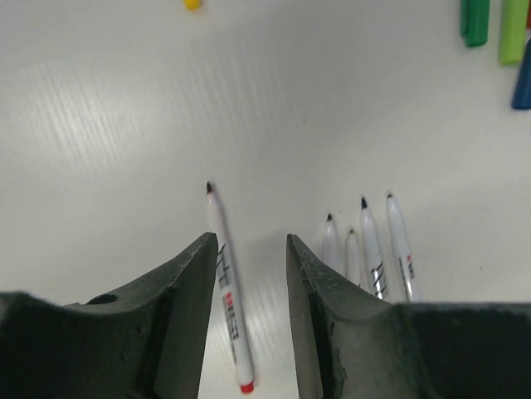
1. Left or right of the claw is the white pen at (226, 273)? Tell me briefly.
Left!
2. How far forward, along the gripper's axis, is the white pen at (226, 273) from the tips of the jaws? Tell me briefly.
Approximately 1.2 centimeters.
